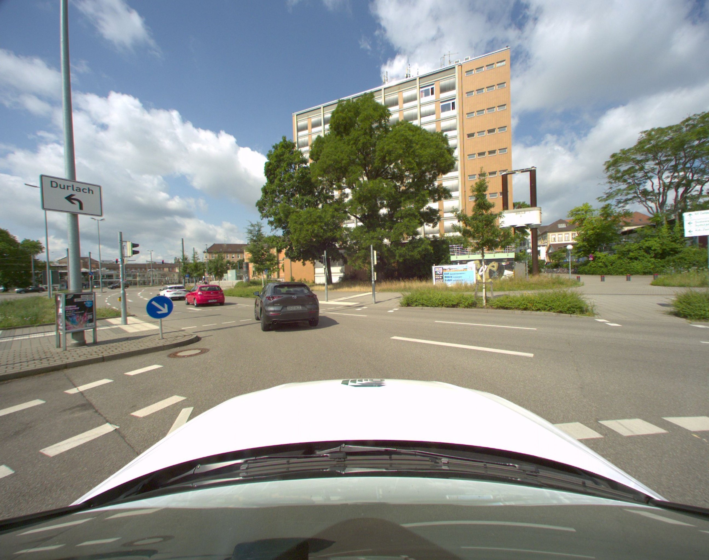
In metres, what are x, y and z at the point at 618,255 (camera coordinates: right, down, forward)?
(33.42, -2.90, 34.19)

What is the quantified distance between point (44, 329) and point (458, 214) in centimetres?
1701

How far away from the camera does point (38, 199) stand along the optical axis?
18.5ft

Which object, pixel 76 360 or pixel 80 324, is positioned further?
pixel 80 324

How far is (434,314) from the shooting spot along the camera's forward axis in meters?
10.9

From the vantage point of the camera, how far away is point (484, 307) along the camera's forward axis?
11.7 meters

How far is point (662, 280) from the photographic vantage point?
55.3ft

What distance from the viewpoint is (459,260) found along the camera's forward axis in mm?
22171

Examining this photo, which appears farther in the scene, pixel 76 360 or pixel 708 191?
pixel 708 191

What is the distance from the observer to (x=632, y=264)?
32.0 m

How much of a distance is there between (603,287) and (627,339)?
14354 millimetres

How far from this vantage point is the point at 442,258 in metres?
29.7

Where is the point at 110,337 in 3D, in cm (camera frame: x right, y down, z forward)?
(-683, 160, 728)

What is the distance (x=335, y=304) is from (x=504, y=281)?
12.2 m

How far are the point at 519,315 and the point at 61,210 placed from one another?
1374 centimetres

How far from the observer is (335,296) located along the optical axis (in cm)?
2142

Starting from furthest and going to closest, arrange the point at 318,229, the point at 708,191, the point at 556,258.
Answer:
the point at 556,258, the point at 708,191, the point at 318,229

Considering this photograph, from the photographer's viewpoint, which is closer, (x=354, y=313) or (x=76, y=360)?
(x=76, y=360)

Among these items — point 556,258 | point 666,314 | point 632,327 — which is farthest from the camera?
point 556,258

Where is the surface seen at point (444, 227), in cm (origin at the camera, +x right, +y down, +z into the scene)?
(1551, -924, 4864)

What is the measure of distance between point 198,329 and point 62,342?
3222 millimetres

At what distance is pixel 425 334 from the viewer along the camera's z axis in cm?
708

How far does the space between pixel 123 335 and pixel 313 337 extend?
5.42 metres
